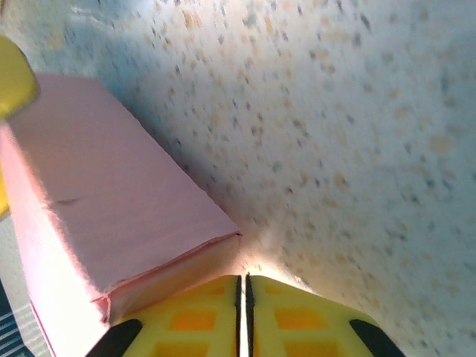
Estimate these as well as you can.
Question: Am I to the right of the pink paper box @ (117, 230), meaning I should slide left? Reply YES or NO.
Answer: YES

